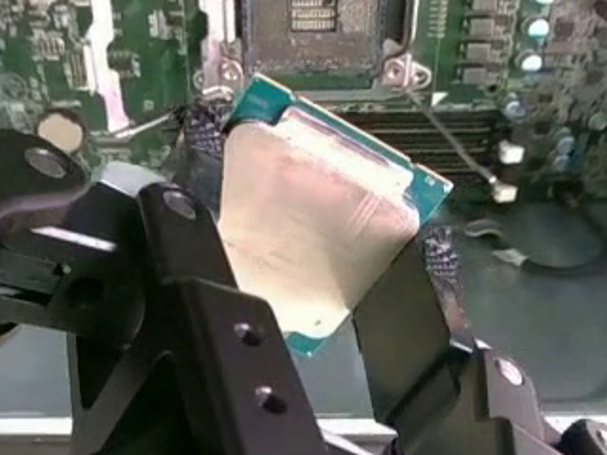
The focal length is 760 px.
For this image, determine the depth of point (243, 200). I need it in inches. 5.7
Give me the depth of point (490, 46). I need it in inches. 12.7
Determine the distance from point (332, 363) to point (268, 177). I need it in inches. 5.6
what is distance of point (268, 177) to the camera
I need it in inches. 5.7
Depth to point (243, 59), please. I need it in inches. 12.7
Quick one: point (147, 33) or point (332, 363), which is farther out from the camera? point (147, 33)
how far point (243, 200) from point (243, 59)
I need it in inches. 7.4
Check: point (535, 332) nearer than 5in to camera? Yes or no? no
